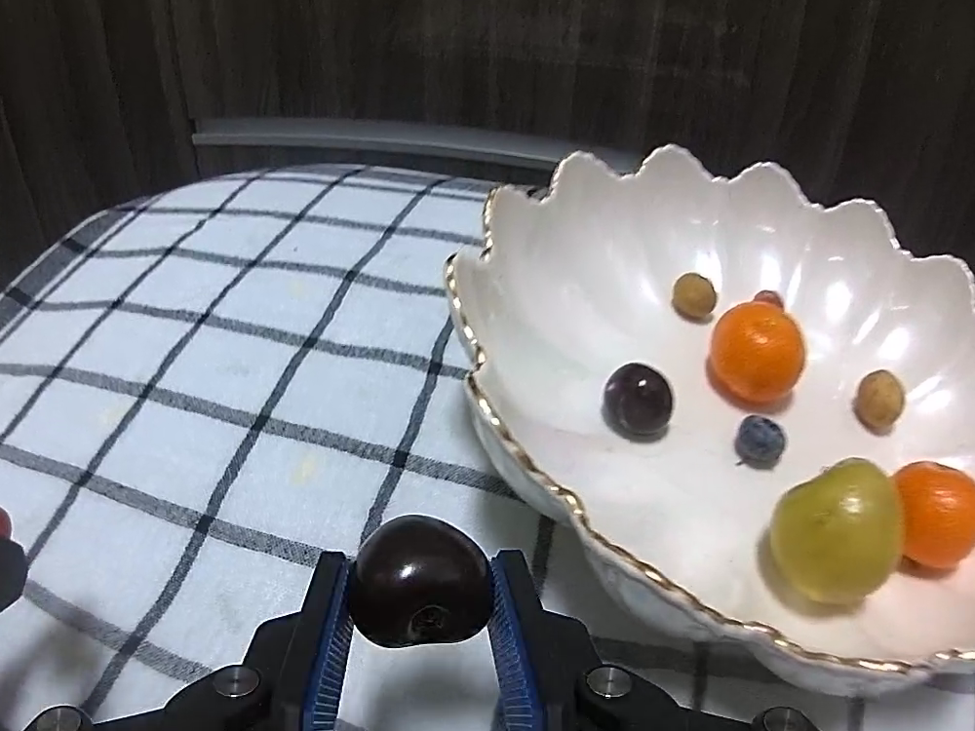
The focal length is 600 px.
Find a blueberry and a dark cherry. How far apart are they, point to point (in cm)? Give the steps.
Blueberry: pixel (760, 439), depth ~ 20.8 cm
Dark cherry: pixel (417, 581), depth ~ 10.7 cm
Offset across the image ~ 13.5 cm
Depth offset = 20.8 - 10.7 = 10.1 cm
Distance = sqrt(offset across the image**2 + depth offset**2) = sqrt(13.5**2 + 10.1**2) = 16.9 cm
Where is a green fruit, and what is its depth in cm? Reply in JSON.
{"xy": [837, 530], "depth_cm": 14.7}
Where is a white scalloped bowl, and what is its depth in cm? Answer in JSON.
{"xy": [616, 243], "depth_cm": 28.5}
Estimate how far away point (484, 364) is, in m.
0.18
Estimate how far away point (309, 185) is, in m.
0.40
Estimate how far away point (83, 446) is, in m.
0.23
